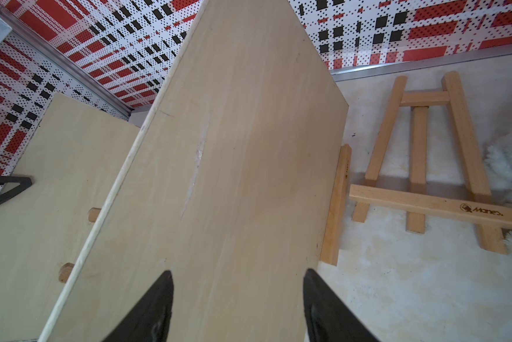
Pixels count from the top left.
(1) The board at [217, 210] sideways from the fingers: how far in cm? Format: JSON Use signs: + is right.
Solution: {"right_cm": -1.7}
(2) How much does the wrist need to advance for the fingertips to be even with the board at [217, 210] in cm? Format: JSON
Solution: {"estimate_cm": 8.8}
